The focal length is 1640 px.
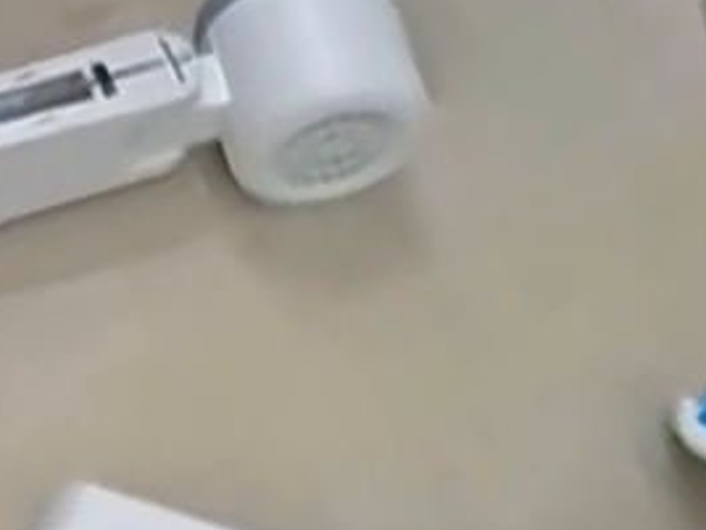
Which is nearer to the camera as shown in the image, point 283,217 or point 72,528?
point 72,528

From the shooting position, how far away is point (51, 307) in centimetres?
46.0

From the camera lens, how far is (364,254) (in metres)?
0.486

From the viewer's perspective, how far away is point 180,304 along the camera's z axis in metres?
0.469

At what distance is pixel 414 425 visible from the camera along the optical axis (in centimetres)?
46.7

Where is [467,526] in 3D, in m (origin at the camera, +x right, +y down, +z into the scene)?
(0.031, 0.071, 0.454)

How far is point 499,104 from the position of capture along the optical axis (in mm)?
517

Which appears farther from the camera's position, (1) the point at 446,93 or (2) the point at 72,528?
(1) the point at 446,93

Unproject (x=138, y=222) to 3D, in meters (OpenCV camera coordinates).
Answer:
(-0.062, -0.012, 0.473)

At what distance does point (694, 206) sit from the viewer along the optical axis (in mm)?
512

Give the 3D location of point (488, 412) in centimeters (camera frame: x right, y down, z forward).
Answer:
(3.7, 4.2, 47.1)

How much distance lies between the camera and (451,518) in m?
0.455

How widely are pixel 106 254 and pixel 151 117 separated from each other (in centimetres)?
4.5

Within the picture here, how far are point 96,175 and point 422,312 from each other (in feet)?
0.334

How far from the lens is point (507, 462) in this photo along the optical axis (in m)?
0.464

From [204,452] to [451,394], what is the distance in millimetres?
73

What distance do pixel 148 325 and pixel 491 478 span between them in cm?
10.4

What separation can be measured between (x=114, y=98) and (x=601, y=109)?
0.161m

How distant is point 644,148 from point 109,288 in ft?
0.558

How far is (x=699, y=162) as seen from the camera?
1.714 ft
